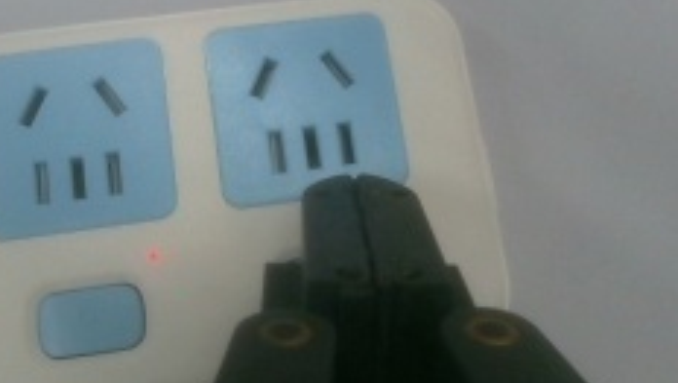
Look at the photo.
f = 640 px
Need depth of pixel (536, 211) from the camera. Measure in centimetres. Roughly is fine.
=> About 15 cm
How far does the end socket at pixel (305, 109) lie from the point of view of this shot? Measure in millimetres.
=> About 116 mm
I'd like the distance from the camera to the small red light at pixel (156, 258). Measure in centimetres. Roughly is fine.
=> About 11 cm
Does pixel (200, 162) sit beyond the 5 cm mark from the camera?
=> Yes
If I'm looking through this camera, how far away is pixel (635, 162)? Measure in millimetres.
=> About 154 mm
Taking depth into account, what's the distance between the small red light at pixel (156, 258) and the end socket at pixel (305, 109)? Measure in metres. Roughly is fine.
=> About 0.04 m
